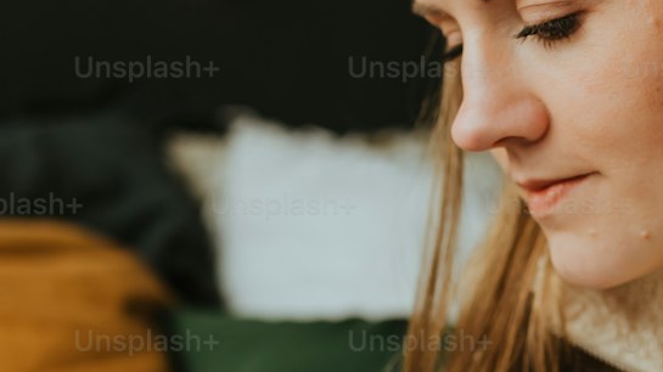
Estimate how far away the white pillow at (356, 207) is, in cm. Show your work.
Edge pixels: (212, 218), (491, 218)
Physical size ≈ 34.5 cm
Size in the image = 491 - 212 = 279 px
Focal length ≈ 1380 px
Distance = focal length * physical size / size in the image = 1380 * 34.5 / 279 = 170.6 cm
